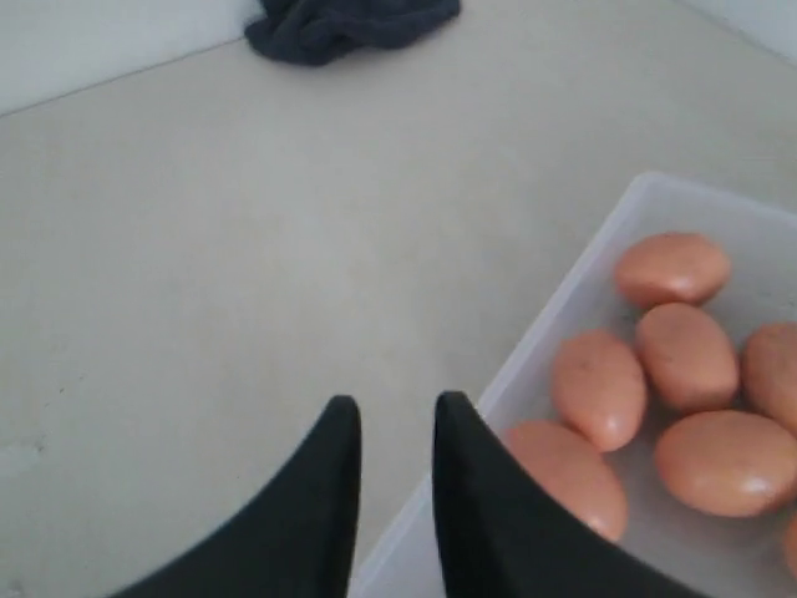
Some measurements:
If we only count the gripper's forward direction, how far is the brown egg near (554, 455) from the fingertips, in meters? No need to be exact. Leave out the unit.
0.11

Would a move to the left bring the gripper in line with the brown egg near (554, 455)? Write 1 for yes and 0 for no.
0

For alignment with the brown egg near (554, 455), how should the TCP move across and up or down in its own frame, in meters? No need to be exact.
0.07 to the right and 0.09 down

